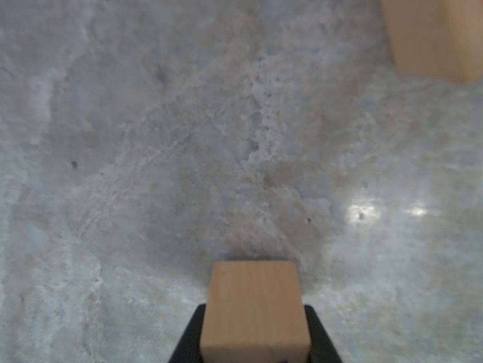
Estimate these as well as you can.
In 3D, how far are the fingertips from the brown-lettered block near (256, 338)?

1.0 in, roughly.

